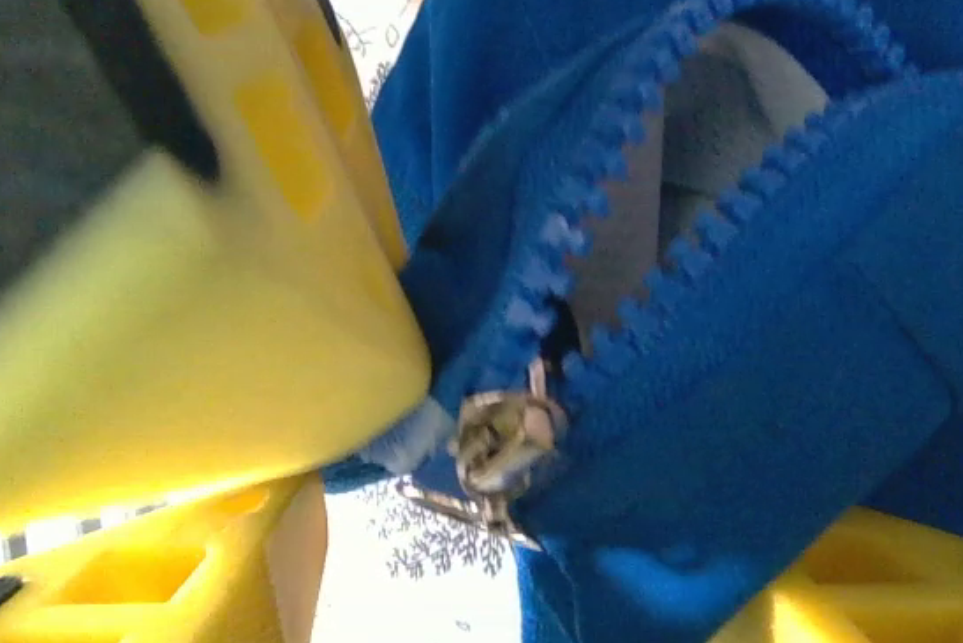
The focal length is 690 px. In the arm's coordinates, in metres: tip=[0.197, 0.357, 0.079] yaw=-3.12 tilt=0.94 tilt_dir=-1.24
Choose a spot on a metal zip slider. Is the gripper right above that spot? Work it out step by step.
Metal zip slider: at (504, 437)
Spot straight below the gripper: (494, 499)
Offset right in the image ≈ 0.015 m
Offset up in the image ≈ 0.002 m
Image right, in the arm's axes = (cos(yaw), sin(yaw)) = (cos(-3.12), sin(-3.12)) = (-1.000, -0.022)
Image up, in the arm's axes = (-sin(yaw), cos(yaw)) = (0.022, -1.000)
Move = offset right × image right + offset up × image up = 0.015 × (-1.000, -0.022) + 0.002 × (0.022, -1.000) = (-0.015, -0.002) m
Goal = tip + move = (0.197, 0.357) + (-0.015, -0.002) = (0.182, 0.355) m
Length of the move = √((-0.015)² + (-0.002)²) = 0.015 m
Lined up (within 0.02 m)? 0.015 < 0.02, so yes
